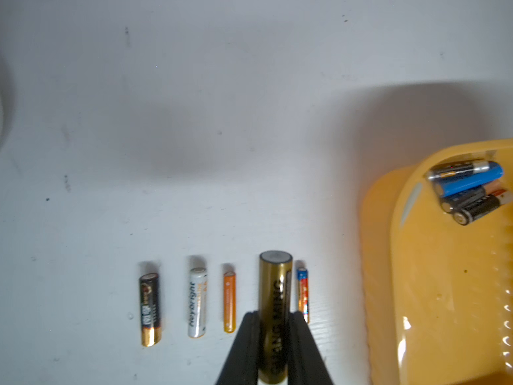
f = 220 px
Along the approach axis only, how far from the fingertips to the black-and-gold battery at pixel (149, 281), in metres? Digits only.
0.060
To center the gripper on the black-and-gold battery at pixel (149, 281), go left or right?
left
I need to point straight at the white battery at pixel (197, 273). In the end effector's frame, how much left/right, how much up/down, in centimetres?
left: 6.1 and down: 4.1
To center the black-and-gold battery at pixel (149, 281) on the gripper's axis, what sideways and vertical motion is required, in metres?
left: 0.096 and down: 0.043
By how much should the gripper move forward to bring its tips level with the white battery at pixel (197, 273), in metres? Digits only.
0.066
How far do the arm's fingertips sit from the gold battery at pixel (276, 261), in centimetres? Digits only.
3.2
